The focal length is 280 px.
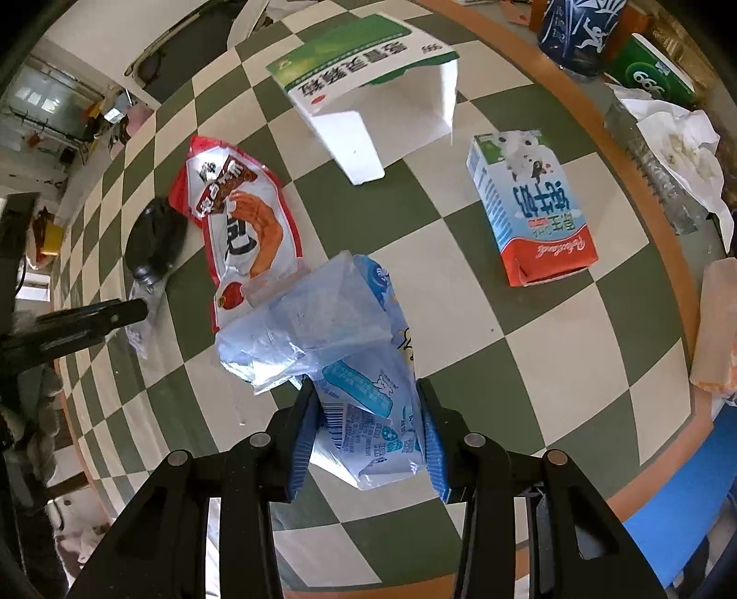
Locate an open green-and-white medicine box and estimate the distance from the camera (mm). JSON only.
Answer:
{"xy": [368, 92], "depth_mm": 99}

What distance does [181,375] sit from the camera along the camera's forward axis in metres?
0.192

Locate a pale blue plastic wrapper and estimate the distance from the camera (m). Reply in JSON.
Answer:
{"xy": [368, 428], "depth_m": 0.097}

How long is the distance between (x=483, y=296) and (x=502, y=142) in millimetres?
89

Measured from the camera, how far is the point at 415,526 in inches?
5.77

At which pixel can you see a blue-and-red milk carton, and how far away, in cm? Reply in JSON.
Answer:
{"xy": [529, 207], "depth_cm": 11.7}

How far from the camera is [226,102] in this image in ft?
0.689

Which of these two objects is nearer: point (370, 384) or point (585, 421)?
point (370, 384)

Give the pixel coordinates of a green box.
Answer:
(653, 69)

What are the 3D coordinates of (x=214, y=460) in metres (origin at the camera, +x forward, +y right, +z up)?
(0.068, -0.045, -0.044)

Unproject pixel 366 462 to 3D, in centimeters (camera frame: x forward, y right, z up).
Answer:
(9.7, 0.0, -5.6)

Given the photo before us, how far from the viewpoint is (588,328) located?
133 mm

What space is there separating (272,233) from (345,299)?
10.1 centimetres

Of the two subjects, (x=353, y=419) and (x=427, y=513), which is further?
(x=427, y=513)

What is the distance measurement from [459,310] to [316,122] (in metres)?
0.122

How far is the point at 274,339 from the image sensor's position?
0.320 ft

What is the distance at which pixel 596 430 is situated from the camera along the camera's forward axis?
12.6 cm

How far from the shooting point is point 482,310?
15.0 cm

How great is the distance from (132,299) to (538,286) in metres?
0.310

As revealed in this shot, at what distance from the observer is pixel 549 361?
13.8cm

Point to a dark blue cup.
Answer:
(580, 32)

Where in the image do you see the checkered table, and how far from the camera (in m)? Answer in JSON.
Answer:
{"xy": [552, 349], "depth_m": 0.138}

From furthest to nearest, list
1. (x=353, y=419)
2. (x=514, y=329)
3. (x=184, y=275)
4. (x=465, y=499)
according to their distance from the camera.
(x=184, y=275) > (x=514, y=329) > (x=353, y=419) > (x=465, y=499)
